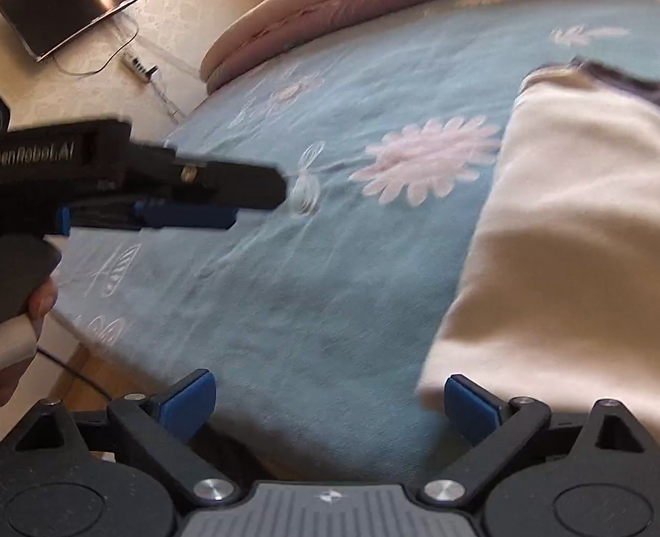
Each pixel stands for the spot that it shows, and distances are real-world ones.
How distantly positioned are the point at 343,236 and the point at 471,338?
0.158m

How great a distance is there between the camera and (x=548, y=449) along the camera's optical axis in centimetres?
7.1

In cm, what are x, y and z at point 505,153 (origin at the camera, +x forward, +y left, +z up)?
(22.7, -11.4, 7.5)

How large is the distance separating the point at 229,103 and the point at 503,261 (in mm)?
961

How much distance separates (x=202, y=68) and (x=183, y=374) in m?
1.500

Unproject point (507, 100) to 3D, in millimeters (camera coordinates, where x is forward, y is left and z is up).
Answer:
(338, -179, 171)

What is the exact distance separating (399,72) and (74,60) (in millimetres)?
1695

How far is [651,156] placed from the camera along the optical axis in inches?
6.08

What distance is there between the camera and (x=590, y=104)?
19.9cm

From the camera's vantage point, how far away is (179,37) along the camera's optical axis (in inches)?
71.25

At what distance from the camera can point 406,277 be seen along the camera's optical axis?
256 millimetres

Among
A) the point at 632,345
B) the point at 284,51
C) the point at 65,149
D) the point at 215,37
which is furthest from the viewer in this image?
the point at 215,37

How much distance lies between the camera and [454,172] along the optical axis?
0.303m

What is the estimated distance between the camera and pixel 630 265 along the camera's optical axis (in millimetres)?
151

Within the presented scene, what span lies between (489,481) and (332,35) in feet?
3.762

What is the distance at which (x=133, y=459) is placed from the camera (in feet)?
0.217

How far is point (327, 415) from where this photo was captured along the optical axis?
8.67 inches

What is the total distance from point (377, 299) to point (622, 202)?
16.5 cm

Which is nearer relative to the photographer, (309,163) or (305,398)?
(305,398)

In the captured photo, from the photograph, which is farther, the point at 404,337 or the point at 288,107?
the point at 288,107

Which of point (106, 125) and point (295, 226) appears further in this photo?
point (295, 226)

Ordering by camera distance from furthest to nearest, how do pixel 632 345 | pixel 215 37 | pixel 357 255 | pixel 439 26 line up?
pixel 215 37
pixel 439 26
pixel 357 255
pixel 632 345

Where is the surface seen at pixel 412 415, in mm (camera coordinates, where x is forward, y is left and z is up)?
(192, -44, -77)
